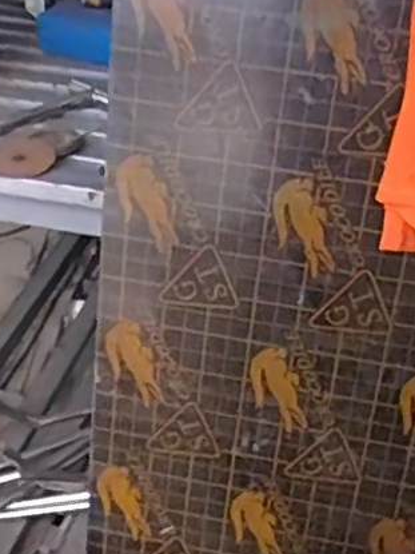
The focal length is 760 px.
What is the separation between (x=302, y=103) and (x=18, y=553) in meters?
0.927

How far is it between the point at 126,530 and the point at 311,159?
54.3cm

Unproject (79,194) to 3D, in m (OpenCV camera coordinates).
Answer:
(-0.145, -0.094, 0.861)

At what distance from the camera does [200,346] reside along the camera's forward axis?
881mm

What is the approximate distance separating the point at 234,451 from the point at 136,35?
1.628 feet

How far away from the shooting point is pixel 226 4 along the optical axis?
0.741 meters

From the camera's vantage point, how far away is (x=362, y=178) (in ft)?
2.562

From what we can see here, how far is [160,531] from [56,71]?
70.1 centimetres

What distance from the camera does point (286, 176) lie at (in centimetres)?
79.5

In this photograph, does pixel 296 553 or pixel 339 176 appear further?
pixel 296 553

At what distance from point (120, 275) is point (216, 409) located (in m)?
0.198

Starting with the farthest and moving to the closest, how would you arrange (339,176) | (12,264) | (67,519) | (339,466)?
(12,264) > (67,519) > (339,466) > (339,176)

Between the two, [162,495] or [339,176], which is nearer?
[339,176]

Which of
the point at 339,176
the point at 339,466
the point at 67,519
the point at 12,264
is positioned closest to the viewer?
the point at 339,176

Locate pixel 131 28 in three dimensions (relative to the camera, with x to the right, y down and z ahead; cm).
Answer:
(-7.7, -25.2, 76.7)

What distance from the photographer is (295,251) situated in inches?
32.33

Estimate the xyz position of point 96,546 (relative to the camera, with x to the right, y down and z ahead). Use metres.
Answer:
(-0.148, 0.360, 1.020)

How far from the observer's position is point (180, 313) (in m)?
0.871

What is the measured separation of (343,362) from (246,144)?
10.60 inches

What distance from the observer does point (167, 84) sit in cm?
78.1

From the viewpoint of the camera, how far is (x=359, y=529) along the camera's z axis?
36.66 inches

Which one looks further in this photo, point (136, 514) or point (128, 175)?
point (136, 514)

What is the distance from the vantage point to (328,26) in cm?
73.5
